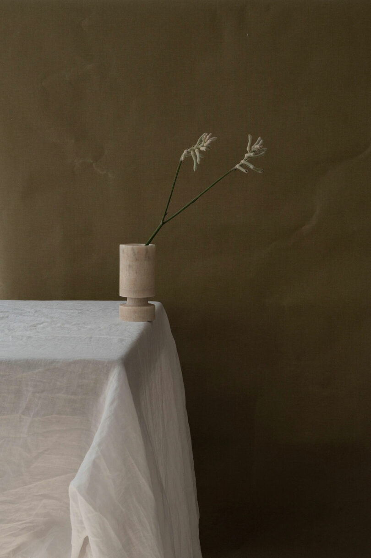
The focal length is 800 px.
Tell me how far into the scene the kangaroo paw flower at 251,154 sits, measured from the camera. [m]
Approximately 1.677 meters
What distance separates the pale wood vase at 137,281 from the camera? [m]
Approximately 1.699 meters
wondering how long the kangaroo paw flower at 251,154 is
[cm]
Approximately 8.1 centimeters
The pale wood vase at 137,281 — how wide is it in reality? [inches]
Approximately 2.8 inches
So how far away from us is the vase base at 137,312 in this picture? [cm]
Approximately 172.8 centimeters
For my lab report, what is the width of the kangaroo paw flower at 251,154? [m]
Approximately 0.053 meters
